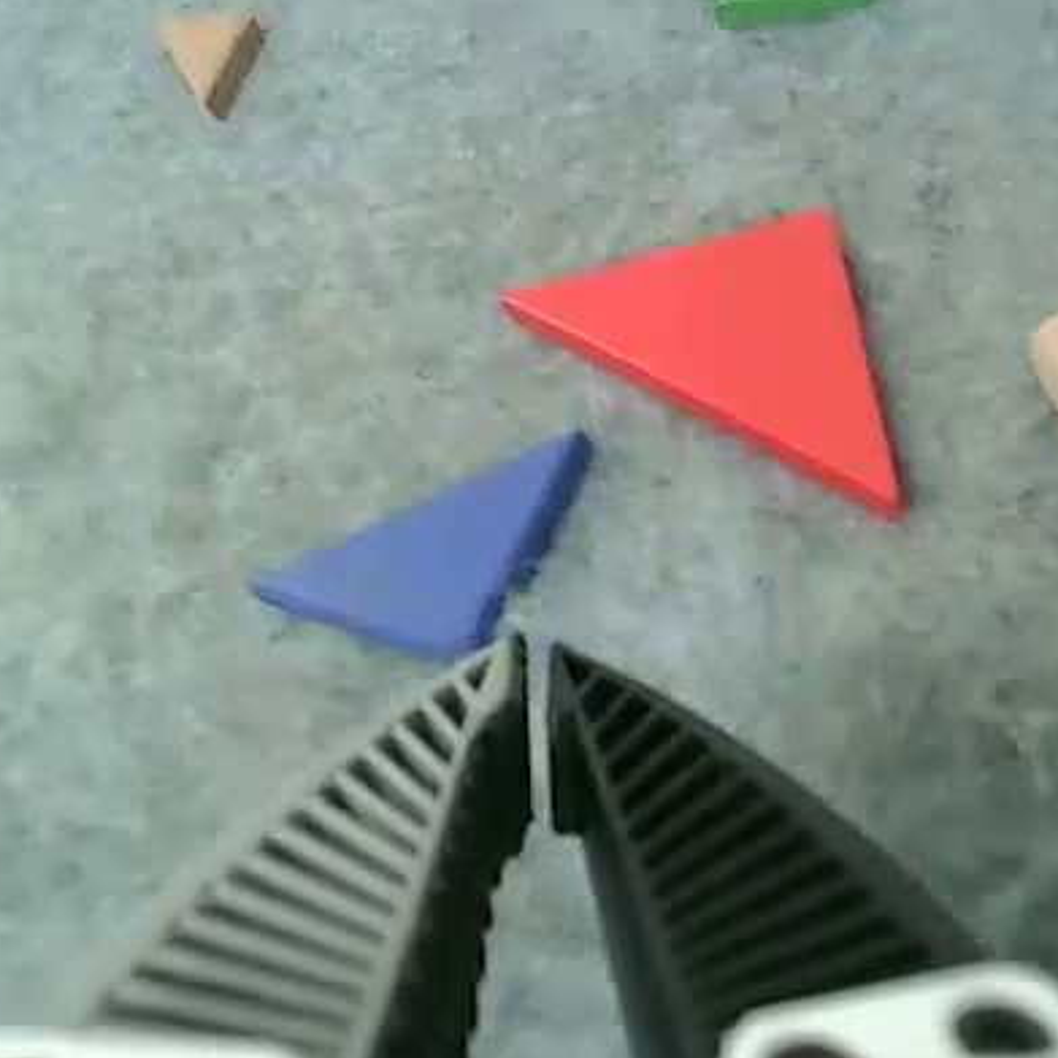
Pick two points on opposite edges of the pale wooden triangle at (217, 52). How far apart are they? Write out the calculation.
Physical size ≈ 2.6 cm
Edges: (181, 76), (261, 25)
Size in the image = √((261 - 181)² + (76 - 25)²) = 95 px
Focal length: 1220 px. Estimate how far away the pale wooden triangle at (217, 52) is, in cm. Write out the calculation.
Distance = focal length · physical size / size in the image = 1220 · 2.6 / 95 = 33.4 cm
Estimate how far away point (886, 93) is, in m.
0.260
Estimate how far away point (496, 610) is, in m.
0.215
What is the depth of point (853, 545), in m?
0.205
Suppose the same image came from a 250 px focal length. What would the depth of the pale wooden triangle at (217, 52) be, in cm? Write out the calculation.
Distance = focal length · physical size / size in the image = 250 · 2.6 / 95 = 6.8 cm
